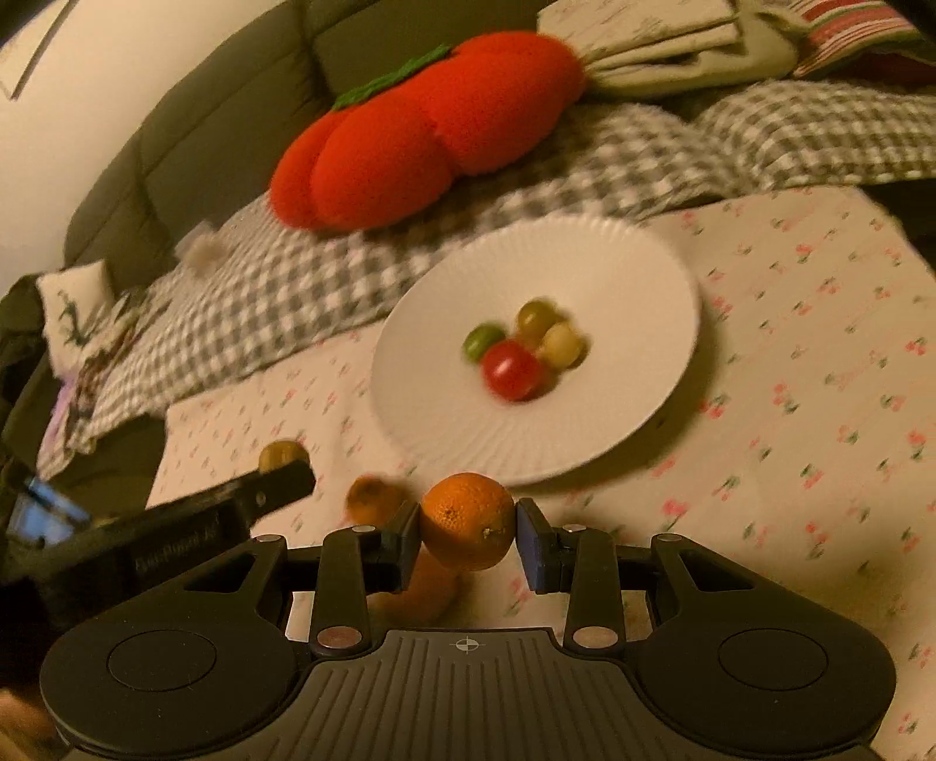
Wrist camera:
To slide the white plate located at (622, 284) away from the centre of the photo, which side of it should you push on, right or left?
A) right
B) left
B
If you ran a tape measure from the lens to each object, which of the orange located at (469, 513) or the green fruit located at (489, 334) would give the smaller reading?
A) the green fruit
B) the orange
B
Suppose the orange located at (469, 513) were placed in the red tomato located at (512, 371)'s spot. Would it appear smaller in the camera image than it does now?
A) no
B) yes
B
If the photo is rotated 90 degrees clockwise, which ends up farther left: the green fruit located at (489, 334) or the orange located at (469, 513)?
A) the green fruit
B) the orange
B
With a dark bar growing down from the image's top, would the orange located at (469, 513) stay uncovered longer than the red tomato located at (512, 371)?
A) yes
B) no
A
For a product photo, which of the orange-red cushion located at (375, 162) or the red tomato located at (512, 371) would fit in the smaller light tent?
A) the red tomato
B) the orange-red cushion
A
